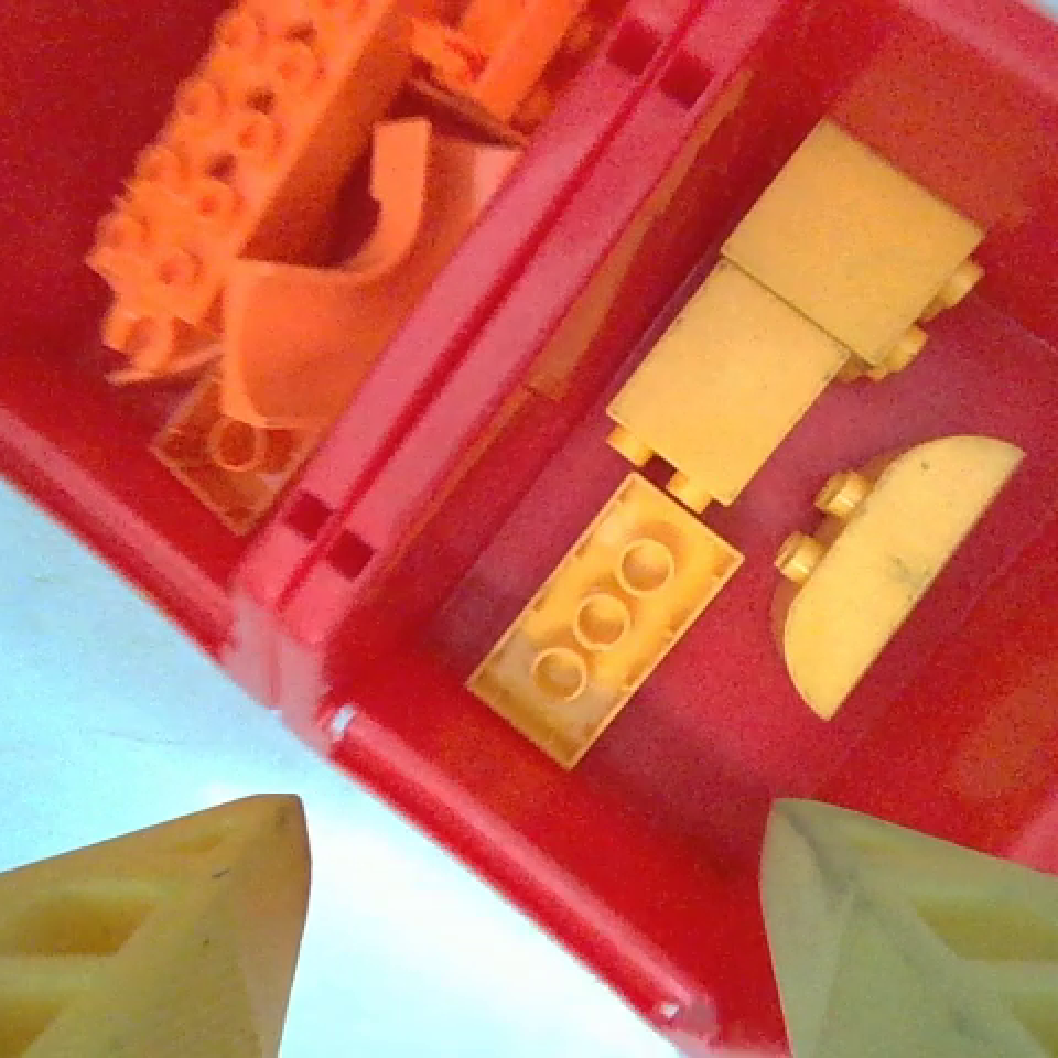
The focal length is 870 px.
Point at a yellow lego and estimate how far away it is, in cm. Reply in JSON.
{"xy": [644, 567], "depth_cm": 19.8}
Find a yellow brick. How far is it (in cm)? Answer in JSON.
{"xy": [737, 369], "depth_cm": 16.9}
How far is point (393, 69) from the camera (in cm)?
18.5
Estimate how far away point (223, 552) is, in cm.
19.2
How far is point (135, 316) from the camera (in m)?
0.188
